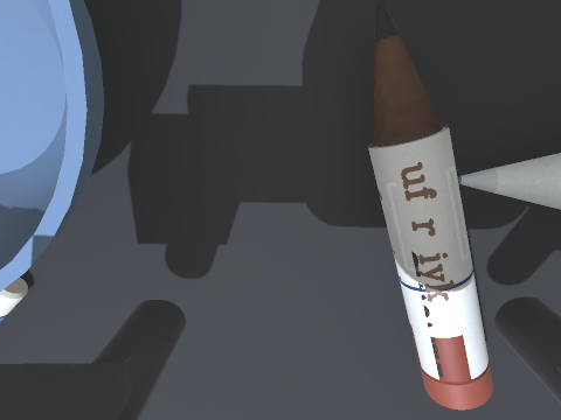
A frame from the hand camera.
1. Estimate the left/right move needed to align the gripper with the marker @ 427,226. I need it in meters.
The lateral shift required before the jaws line up with the marker @ 427,226 is 0.018 meters right.
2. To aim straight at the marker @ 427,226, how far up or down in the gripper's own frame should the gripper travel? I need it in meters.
According to the wrist camera, the marker @ 427,226 sits relative to the claw's center line at 0.025 meters up.
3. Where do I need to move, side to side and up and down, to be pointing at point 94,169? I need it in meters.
Along its own axes, the gripper should go toward point 94,169 by 0.064 meters left and 0.034 meters up.
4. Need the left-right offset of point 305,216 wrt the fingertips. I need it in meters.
The lateral shift required before the jaws line up with point 305,216 is 0.008 meters left.
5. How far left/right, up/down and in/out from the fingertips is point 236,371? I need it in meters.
The three-part move needed to put the fingertips on point 236,371 is 0.029 meters left, 0.029 meters down and 0.016 meters forward.
